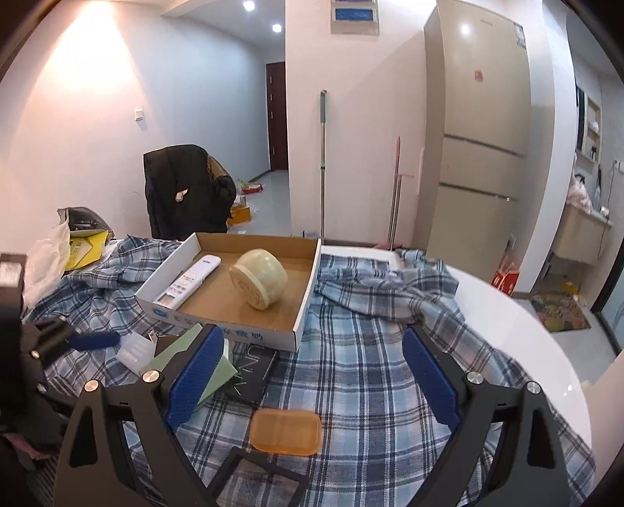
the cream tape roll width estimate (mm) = 61
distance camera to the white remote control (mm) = 329
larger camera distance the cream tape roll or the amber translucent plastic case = cream tape roll
